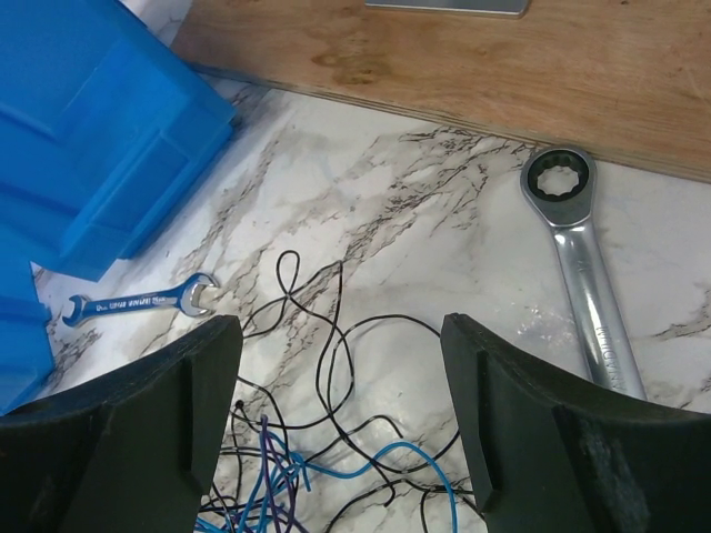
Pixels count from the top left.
What's the distance between the surface at x=428, y=351 and the small spanner at x=133, y=302? Answer in cm. Digits only.
21.3

In terms of depth, which comes first from the camera: the surface at x=110, y=193 or the small spanner at x=133, y=302?
surface at x=110, y=193

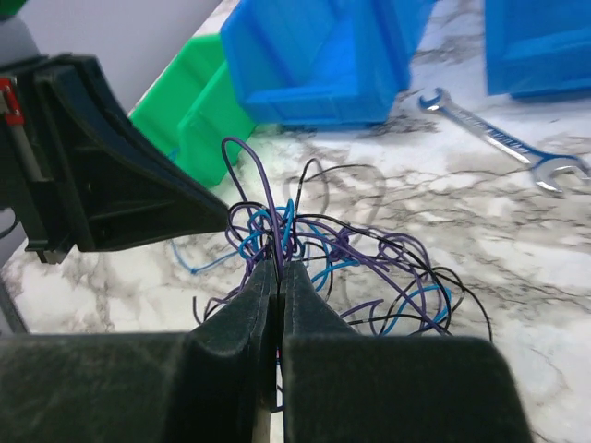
What's the distance between the surface at x=149, y=17 and the surface at x=239, y=313? Answer in cm. Digits only.
76.3

In terms of depth, which comes first from the camera: the surface at x=458, y=328 or the surface at x=149, y=17?
surface at x=458, y=328

